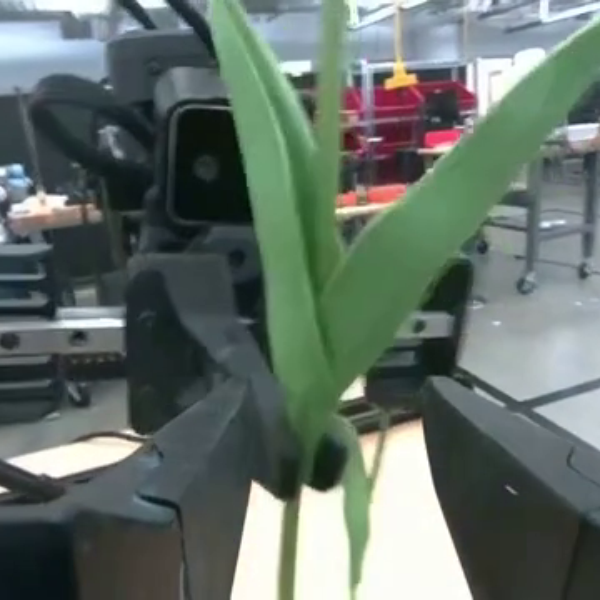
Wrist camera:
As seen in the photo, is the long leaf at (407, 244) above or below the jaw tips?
Above
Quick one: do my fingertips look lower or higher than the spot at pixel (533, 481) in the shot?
Higher
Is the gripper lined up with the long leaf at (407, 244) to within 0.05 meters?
Yes
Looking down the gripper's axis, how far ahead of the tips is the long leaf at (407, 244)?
About 5 millimeters
